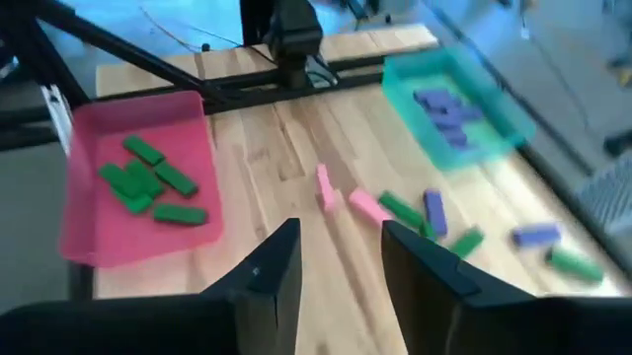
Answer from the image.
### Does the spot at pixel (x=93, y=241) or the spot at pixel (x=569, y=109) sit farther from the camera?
The spot at pixel (x=569, y=109)

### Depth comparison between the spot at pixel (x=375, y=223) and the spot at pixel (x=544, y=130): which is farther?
The spot at pixel (x=544, y=130)

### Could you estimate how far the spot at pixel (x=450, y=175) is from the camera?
Approximately 22.3 in

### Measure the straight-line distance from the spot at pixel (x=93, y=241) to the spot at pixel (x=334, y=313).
Approximately 13.4 in

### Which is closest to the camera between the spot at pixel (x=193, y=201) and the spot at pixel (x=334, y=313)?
The spot at pixel (x=334, y=313)

